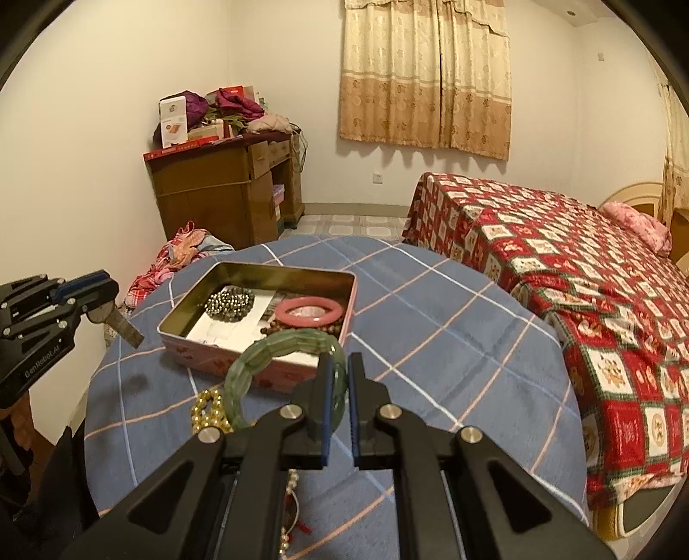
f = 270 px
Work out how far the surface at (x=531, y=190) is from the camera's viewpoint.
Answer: approximately 120.8 centimeters
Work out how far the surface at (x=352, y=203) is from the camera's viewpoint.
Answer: approximately 231.7 centimeters
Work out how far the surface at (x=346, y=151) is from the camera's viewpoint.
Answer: approximately 203.2 centimeters
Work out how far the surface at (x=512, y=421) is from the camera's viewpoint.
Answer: approximately 18.9 centimeters
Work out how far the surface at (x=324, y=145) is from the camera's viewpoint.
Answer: approximately 201.1 centimeters
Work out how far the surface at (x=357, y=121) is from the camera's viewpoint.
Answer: approximately 180.6 centimeters
